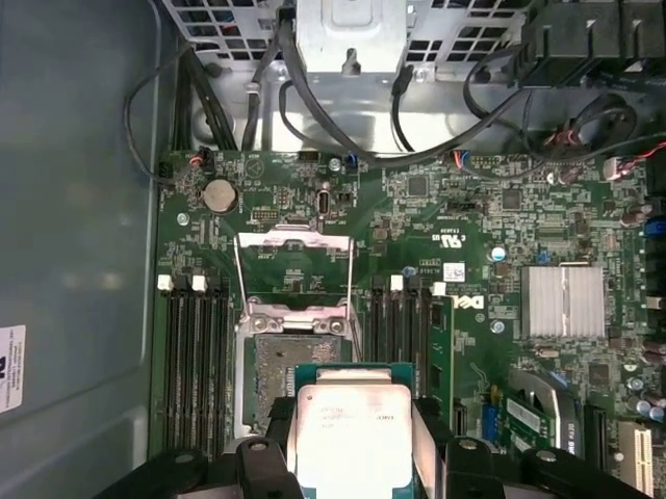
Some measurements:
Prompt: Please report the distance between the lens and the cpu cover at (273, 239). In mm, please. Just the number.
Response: 255

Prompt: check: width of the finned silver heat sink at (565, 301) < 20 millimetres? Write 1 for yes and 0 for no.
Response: 0

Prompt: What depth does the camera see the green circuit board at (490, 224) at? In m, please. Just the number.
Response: 0.25

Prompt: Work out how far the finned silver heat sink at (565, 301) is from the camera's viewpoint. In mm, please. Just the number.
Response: 240

